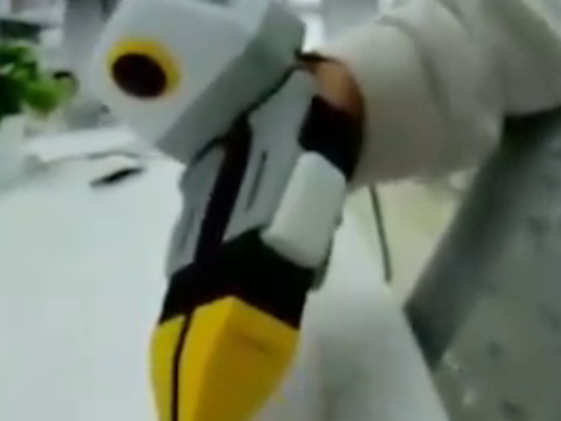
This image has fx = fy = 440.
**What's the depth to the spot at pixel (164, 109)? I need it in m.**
Approx. 0.171 m.

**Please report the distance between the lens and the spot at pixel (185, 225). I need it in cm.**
Approx. 17.6 cm.

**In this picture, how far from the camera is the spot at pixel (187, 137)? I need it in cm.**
Approx. 18.4 cm.

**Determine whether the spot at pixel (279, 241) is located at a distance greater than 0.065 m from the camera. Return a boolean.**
True

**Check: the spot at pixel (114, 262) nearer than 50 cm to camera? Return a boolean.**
True

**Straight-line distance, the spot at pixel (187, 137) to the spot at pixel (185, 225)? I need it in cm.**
Approx. 3.8 cm.

